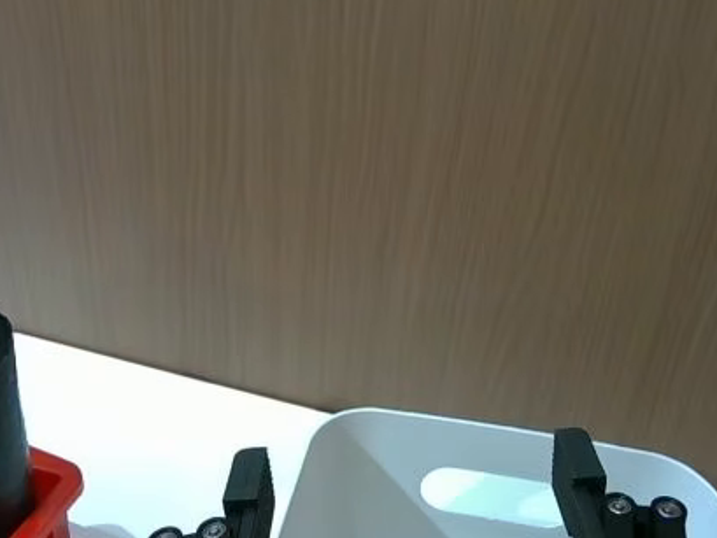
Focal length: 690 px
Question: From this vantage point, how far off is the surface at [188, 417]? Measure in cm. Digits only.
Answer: 50.1

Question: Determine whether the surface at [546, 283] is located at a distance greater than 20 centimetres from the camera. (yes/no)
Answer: yes

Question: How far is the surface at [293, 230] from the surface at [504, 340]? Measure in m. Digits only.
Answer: 0.153

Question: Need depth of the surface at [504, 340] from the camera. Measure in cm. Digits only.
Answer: 44.1

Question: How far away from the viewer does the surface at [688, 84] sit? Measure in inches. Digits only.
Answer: 13.2

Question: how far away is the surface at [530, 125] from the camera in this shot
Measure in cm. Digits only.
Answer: 37.1

